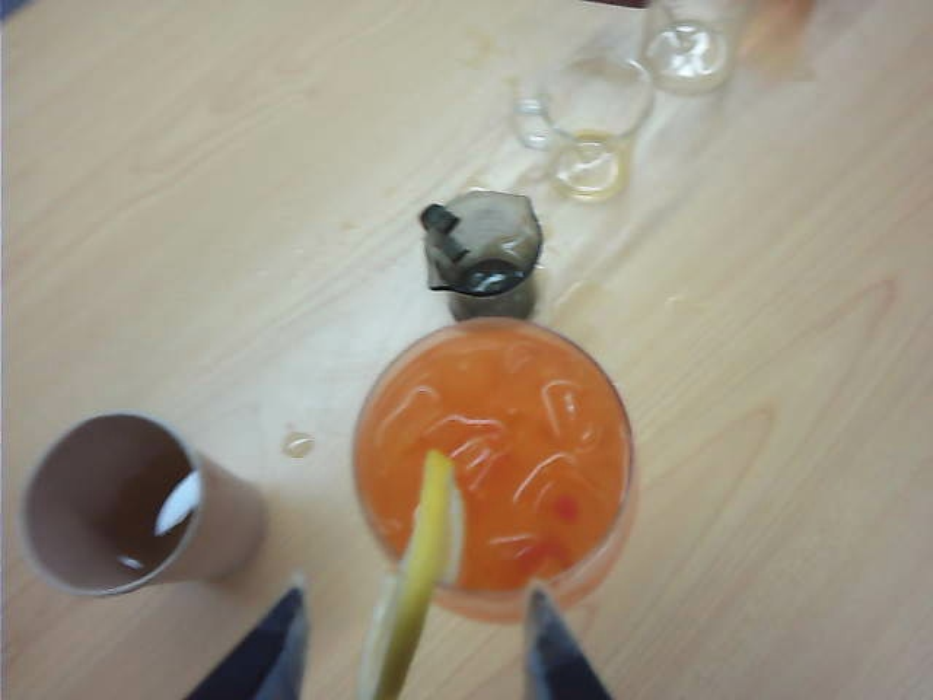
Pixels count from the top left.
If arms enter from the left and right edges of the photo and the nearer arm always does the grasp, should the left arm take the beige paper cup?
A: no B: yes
B
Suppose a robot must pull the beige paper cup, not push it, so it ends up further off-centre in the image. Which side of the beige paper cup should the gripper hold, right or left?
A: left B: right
A
